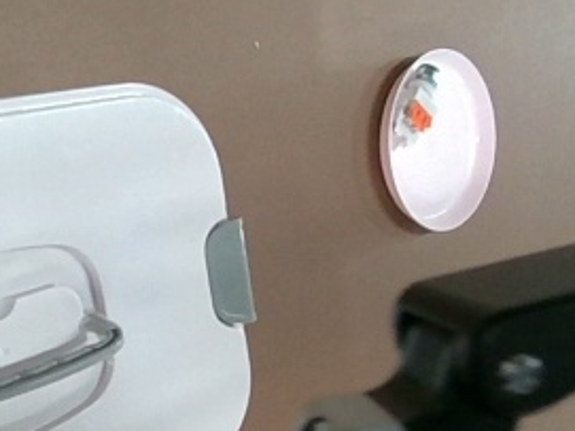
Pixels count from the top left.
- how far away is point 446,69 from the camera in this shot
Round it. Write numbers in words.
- Eighty-nine centimetres.
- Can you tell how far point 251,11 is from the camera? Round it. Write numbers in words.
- Seventy-two centimetres.
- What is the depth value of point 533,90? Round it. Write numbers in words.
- One hundred five centimetres.
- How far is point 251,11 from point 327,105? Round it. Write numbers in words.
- Twelve centimetres.
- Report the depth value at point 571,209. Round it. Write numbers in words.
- One hundred thirteen centimetres.
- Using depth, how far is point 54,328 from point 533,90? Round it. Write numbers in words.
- Seventy-eight centimetres.
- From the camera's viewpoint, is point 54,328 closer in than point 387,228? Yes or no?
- Yes.
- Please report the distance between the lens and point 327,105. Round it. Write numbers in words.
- Seventy-nine centimetres.
